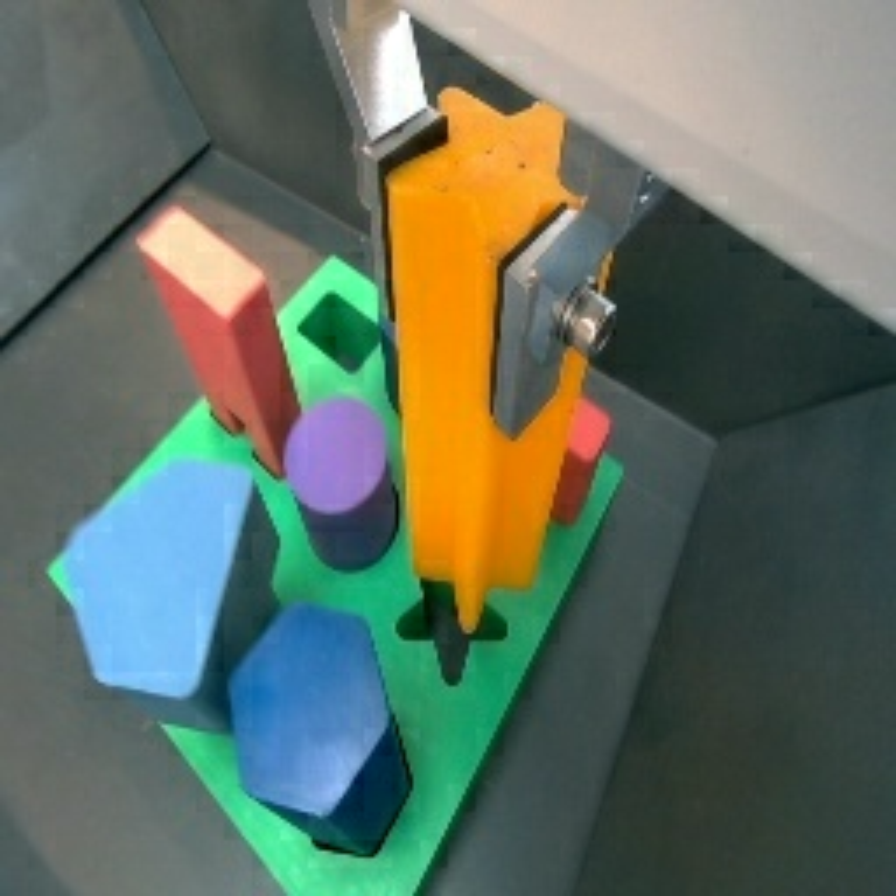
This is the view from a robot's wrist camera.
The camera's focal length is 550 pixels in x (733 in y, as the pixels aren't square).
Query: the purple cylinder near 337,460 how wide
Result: 45 millimetres.
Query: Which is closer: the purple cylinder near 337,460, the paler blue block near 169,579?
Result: The paler blue block.
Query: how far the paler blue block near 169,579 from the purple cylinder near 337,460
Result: 93 millimetres.
